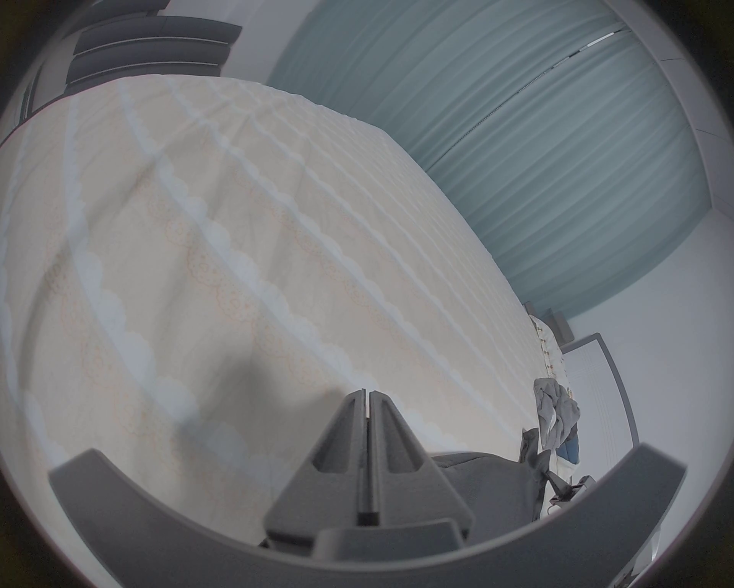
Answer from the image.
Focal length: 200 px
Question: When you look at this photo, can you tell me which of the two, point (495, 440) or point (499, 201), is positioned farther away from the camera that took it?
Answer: Point (499, 201)

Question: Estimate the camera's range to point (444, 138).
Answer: ~100.5 centimeters

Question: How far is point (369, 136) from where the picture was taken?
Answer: ~57.5 centimeters

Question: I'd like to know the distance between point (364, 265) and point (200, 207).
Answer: ~14.7 centimeters

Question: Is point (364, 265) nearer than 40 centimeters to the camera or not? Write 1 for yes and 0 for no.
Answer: 1

